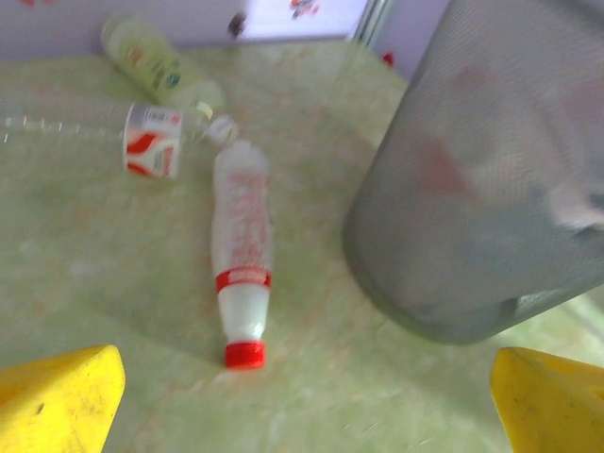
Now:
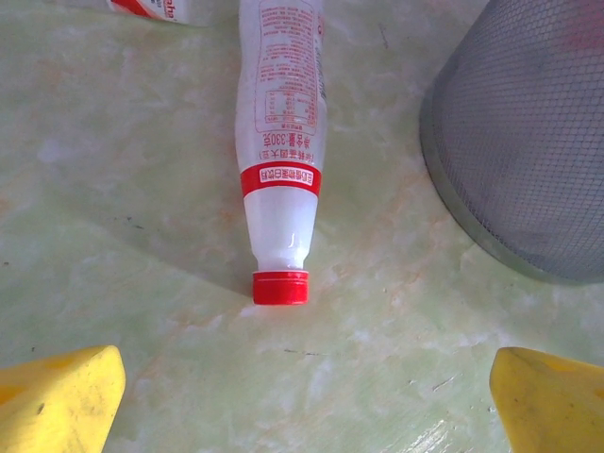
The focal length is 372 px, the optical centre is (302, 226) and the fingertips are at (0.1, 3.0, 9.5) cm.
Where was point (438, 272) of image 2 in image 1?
[361, 342]
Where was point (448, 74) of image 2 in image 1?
[358, 201]
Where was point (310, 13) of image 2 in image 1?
[259, 175]
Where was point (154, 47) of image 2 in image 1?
[152, 195]
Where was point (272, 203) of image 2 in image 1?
[238, 295]
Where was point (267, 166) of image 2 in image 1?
[234, 270]
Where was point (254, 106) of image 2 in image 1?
[224, 232]
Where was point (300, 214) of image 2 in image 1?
[258, 302]
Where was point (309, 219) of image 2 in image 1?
[264, 305]
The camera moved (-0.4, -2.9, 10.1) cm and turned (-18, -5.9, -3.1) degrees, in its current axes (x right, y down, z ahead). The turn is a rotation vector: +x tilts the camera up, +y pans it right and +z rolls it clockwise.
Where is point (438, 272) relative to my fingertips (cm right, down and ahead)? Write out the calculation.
Match in image 1: (361, 342)
Lens distortion: small
Corrected for the turn = (361, 342) rotated by (18, 5.9, 3.1) degrees = (394, 227)
Shift in y = 227 − 272 = -45 px
Pixels from centre = 227 − 226 = 1 px
Depth = (focal length × move down − pixels from centre × move ahead) / shift = (372 × (-2.9) − 1 × 10.1) / (-45) = (-1078.8 − 10.1) / (-45) = -1088.9 / (-45) = 24.2 cm
Right of the camera = (x − centre x) × depth / focal length = (438 − 302) × 24.2 / 372 = 8.8 cm
Down from the camera = (y − centre y) × depth / focal length = (272 − 226) × 24.2 / 372 = 3.0 cm
Offset = (right, down, depth) − fingertips = (8.8, 3.0, 24.2) − (0.1, 3.0, 9.5) = (8.7, 0.0, 14.7) cm
Between the fingers? no
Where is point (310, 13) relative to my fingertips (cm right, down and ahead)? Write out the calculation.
Match in image 1: (259, 175)
Lens distortion: small, but the point shifts too little to triangulate reliably
Depth by eye ≈ 22.0 cm
Right of the camera = (x − centre x) × depth / focal length = (310 − 302) × 22.0 / 372 = 0.5 cm
Down from the camera = (y − centre y) × depth / focal length = (13 − 226) × 22.0 / 372 = -12.6 cm
Offset = (right, down, depth) − fingertips = (0.5, -12.6, 22.0) − (0.1, 3.0, 9.5) = (0.4, -15.6, 12.5) cm
Between the fingers? no
